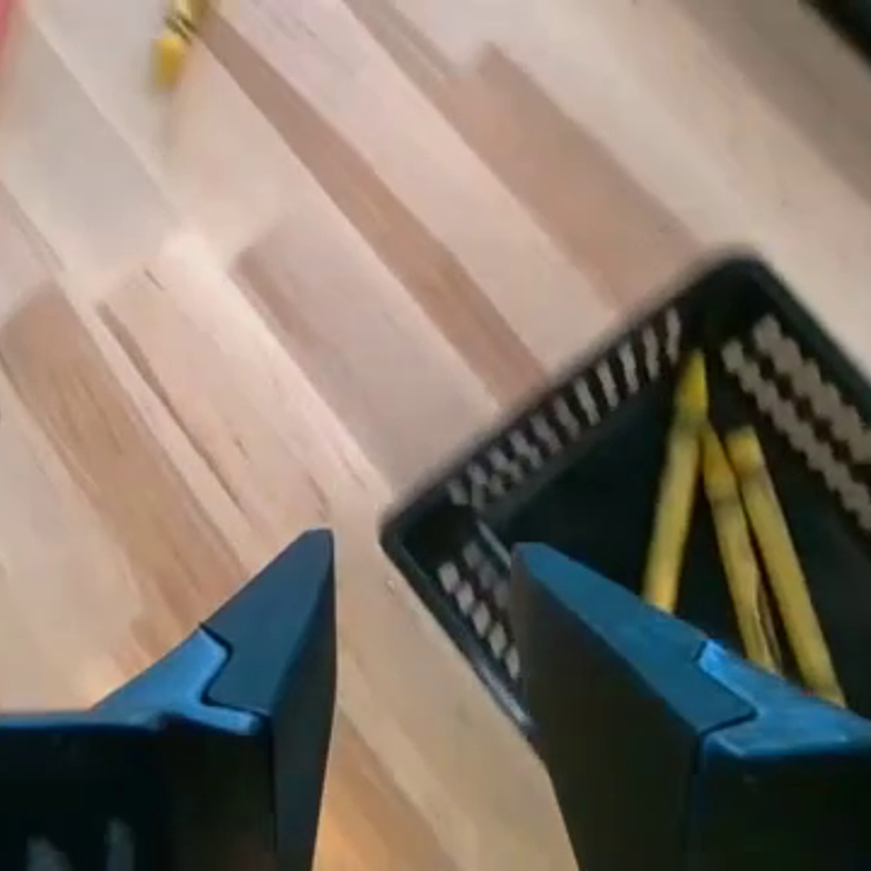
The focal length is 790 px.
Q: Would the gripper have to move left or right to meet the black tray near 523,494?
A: Right
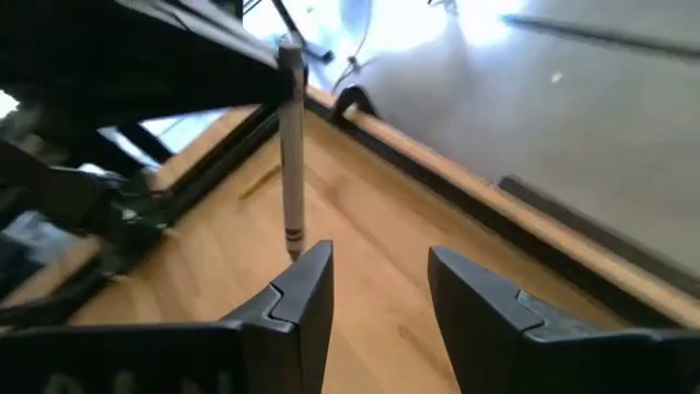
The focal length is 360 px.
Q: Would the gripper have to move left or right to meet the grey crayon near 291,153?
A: Left
